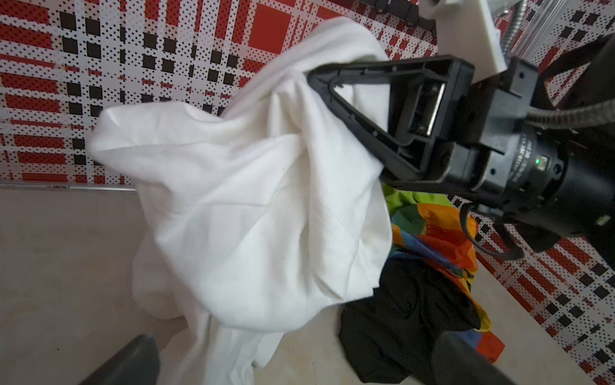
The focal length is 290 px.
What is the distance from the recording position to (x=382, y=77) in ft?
0.518

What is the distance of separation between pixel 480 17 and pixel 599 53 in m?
0.079

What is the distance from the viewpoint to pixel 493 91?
14.4 cm

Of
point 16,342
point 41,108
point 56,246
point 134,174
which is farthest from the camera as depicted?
point 41,108

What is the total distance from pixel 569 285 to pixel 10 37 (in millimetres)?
1161

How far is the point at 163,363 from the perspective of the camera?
323 mm

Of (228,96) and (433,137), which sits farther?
(228,96)

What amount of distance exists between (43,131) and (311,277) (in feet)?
1.951

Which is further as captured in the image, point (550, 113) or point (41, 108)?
point (41, 108)

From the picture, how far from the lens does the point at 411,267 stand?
0.558m

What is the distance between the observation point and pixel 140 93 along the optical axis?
516mm

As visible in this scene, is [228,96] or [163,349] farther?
[228,96]

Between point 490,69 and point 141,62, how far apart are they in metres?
0.527

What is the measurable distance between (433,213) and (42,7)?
0.689 metres

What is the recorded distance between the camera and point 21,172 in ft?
1.682

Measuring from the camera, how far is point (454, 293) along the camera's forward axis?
1.838ft

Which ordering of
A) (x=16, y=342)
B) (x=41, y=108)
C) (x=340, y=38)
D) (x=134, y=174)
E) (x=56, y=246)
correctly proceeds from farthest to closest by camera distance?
1. (x=41, y=108)
2. (x=56, y=246)
3. (x=16, y=342)
4. (x=340, y=38)
5. (x=134, y=174)

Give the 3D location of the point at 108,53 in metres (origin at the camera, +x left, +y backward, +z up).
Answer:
(0.333, -0.459, 0.216)

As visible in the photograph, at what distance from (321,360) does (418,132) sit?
1.315 feet

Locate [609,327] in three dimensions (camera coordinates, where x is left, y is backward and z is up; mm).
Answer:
(-633, -644, -264)

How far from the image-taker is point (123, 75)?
1.597ft

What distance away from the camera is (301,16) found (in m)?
0.540

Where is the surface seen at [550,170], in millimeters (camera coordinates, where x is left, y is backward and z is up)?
(-136, -168, 12)
